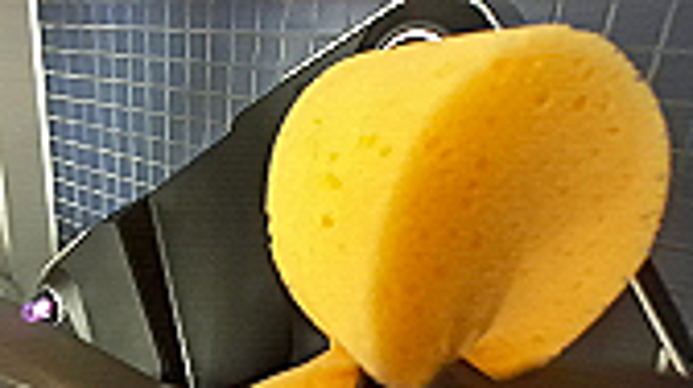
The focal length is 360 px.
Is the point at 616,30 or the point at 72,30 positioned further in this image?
the point at 72,30

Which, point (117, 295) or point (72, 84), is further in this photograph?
point (72, 84)

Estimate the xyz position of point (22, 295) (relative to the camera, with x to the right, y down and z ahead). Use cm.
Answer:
(-81.5, 25.4, 92.7)

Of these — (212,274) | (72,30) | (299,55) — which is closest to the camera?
(212,274)

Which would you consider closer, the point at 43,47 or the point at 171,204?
the point at 171,204

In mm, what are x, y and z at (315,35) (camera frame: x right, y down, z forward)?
(-32, -244, 541)

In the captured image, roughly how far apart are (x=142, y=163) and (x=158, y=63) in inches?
8.40

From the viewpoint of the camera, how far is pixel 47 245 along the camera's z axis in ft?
3.142

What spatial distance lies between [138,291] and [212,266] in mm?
95

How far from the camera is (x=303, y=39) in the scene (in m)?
0.553

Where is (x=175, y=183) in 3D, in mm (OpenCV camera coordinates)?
(-191, -16, 426)

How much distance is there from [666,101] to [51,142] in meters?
1.196

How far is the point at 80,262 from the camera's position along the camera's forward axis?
45.0 cm

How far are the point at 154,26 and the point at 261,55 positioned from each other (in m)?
0.258

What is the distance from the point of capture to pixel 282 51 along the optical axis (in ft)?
1.879

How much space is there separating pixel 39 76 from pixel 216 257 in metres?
0.845

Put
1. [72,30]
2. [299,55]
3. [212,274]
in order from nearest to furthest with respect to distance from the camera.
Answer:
[212,274] < [299,55] < [72,30]

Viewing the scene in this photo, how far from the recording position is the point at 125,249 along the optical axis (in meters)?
0.410

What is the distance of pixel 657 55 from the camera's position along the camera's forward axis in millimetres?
382

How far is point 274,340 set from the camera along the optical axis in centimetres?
35.2

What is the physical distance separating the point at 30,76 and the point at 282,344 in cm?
95.4

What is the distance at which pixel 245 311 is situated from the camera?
1.199 feet

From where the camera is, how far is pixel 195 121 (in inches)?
26.89
